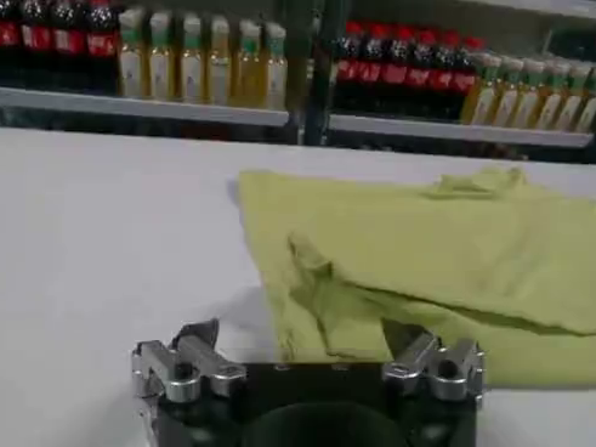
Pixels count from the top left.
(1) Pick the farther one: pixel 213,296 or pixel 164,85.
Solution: pixel 164,85
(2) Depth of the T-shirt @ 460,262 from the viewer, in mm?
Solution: 371 millimetres
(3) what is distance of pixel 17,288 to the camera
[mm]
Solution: 252 millimetres
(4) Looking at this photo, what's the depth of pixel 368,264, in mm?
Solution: 342 millimetres
